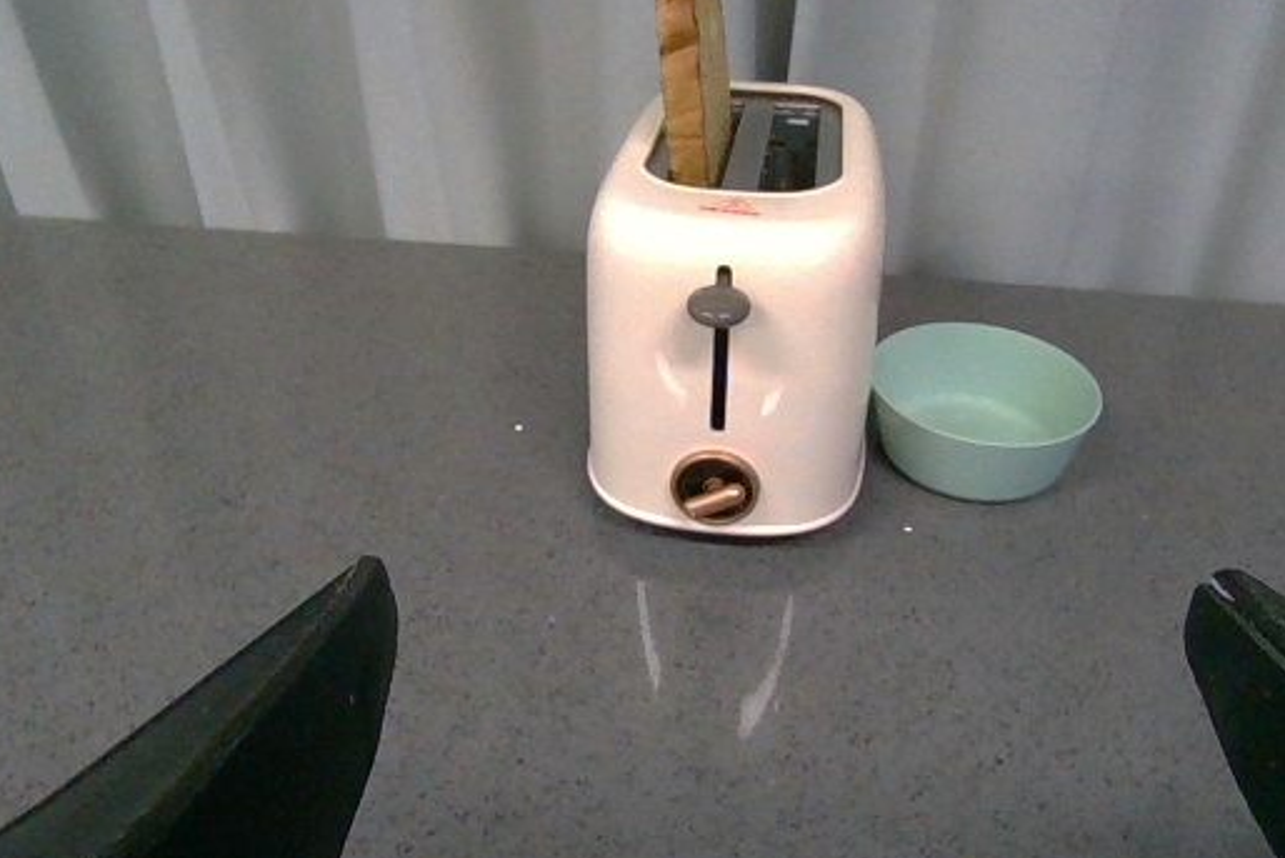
Question: If this photo were printed on thin paper and viewed from the printed side, on which side would the green bowl seen at (986, 411) be: left or right?
Answer: right

Question: If the camera pans left, does the green bowl seen at (986, 411) leave the frame earlier or later than whatever is at the centre right now?
Answer: earlier

